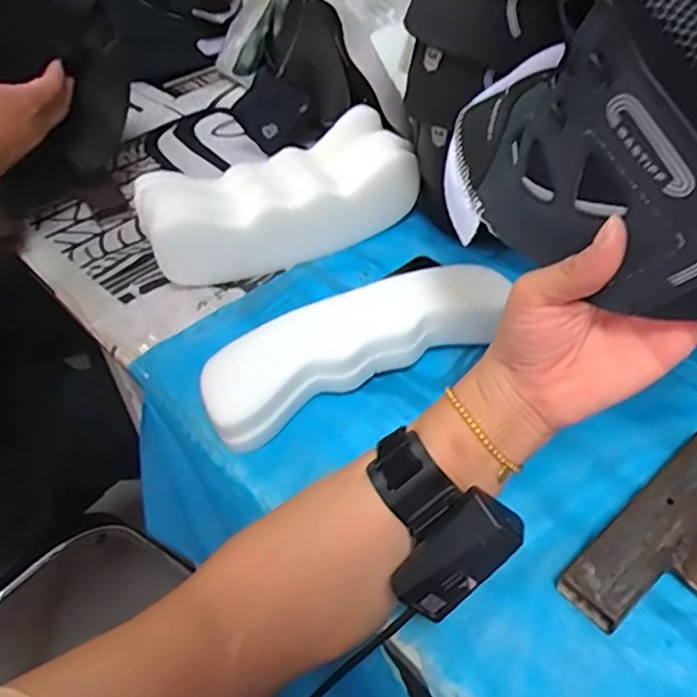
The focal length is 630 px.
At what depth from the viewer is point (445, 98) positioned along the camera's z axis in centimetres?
53.7

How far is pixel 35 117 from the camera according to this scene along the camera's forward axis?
2.133 ft

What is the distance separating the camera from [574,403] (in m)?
0.33

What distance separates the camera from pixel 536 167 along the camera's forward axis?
0.33 meters

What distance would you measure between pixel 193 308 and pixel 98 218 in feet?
0.75

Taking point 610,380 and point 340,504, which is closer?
point 610,380

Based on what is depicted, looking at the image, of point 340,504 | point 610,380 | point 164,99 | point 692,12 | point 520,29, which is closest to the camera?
point 692,12

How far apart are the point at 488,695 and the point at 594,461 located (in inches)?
6.95

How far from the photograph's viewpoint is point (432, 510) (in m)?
0.34

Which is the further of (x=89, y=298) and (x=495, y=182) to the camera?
(x=89, y=298)

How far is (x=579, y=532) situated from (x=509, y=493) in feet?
0.17

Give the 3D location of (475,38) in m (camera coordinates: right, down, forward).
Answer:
(0.099, -0.242, 0.492)

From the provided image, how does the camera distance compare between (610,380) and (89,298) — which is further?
(89,298)

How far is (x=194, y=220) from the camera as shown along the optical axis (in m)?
0.58

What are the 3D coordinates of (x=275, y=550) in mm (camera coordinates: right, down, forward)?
(-42, 116, 360)

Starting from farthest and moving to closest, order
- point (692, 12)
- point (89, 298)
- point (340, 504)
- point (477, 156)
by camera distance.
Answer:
point (89, 298) > point (477, 156) > point (340, 504) > point (692, 12)

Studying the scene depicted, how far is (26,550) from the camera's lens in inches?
31.37

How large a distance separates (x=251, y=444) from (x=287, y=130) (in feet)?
1.49

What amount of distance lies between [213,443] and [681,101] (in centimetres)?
37.8

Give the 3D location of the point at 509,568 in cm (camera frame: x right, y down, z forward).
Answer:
(10.1, 13.8, 39.6)

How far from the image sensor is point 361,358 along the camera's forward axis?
19.42 inches

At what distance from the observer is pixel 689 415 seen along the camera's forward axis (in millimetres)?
478

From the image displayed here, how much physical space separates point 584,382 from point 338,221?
0.39 metres
